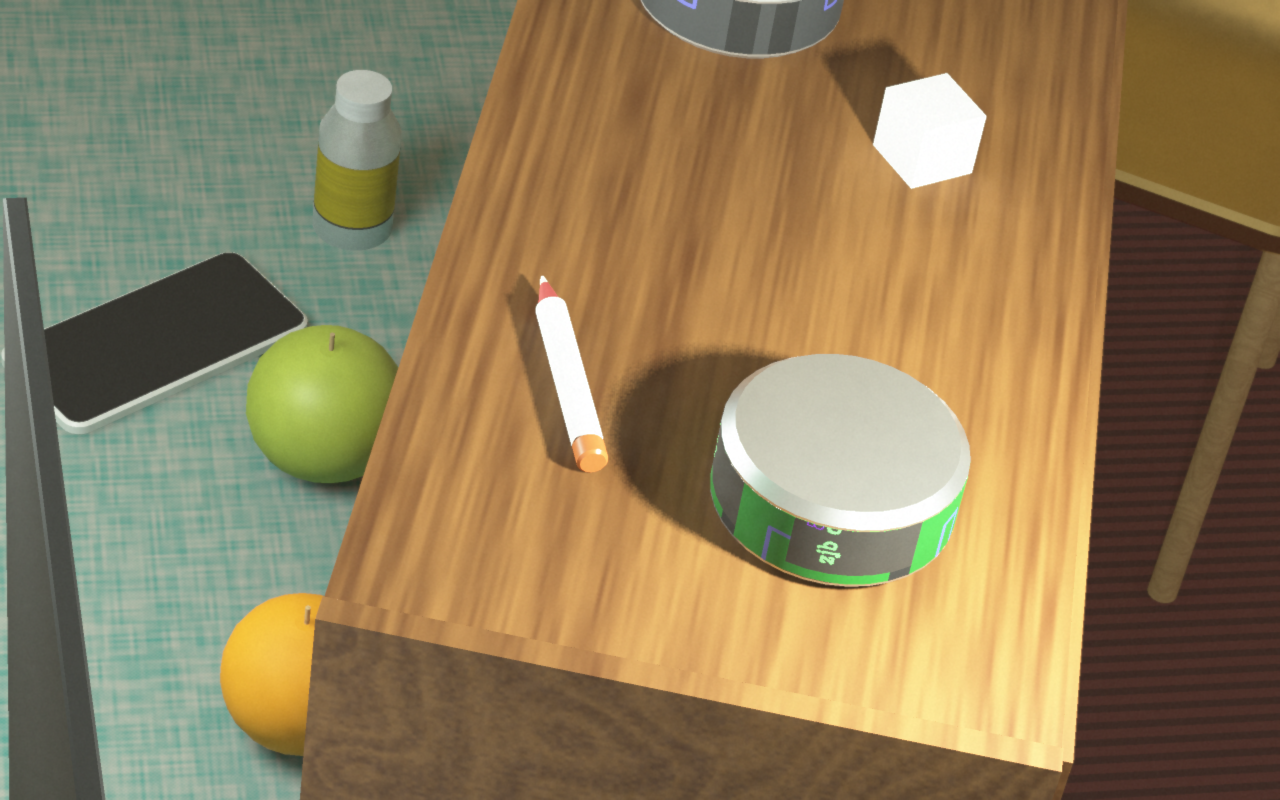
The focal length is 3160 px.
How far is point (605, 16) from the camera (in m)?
1.278
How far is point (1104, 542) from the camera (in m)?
3.039
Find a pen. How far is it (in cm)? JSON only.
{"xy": [570, 381], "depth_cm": 110.0}
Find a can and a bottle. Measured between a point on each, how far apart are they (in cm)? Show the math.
Can: at (839, 469), depth ≈ 104.9 cm
Bottle: at (357, 164), depth ≈ 171.6 cm
Difference in the image plane ≈ 26.6 cm
Depth difference = 171.6 - 104.9 = 66.7 cm
Total distance = √(difference in the image plane² + depth difference²) = √(26.6² + 66.7²) = 71.8 cm
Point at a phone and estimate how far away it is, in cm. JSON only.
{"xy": [163, 340], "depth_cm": 167.2}
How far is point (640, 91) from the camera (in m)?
1.244
